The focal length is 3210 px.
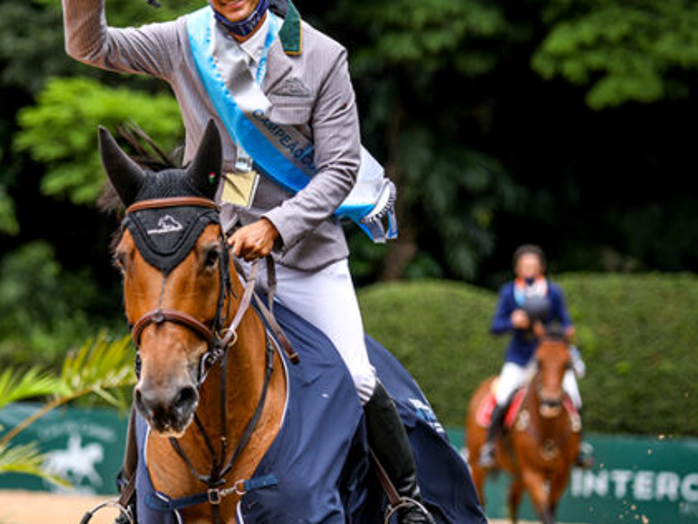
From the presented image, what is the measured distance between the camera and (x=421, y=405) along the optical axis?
12578mm

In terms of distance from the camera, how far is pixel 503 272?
59754 millimetres

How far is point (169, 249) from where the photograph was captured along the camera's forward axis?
9.13m

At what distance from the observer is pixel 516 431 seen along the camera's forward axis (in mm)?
30821

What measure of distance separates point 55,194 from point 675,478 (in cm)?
1788

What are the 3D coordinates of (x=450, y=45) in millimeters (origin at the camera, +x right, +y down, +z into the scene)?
(1669, -3572, 53067)

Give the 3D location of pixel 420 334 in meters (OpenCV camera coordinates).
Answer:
(1.00, 1.02, 45.19)

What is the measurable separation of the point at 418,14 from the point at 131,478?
138ft

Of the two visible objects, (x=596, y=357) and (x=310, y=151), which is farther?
(x=596, y=357)

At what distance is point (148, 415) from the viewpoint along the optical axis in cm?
869

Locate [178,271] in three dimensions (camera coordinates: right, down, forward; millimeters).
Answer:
(-486, 26, 9115)

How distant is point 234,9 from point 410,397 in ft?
7.40

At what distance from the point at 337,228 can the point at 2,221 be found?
41.8 m

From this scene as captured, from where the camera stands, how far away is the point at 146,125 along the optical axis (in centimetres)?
4939

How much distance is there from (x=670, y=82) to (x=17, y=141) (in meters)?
10.6

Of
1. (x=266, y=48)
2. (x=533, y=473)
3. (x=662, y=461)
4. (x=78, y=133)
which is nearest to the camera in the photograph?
(x=266, y=48)

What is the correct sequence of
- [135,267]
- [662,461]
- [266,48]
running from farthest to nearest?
[662,461] → [266,48] → [135,267]

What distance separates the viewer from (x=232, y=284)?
385 inches

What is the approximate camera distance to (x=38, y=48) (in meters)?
52.9

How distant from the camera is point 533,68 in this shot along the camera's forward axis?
54761 mm

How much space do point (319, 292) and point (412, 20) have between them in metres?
42.3

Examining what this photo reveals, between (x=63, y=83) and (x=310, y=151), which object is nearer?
(x=310, y=151)
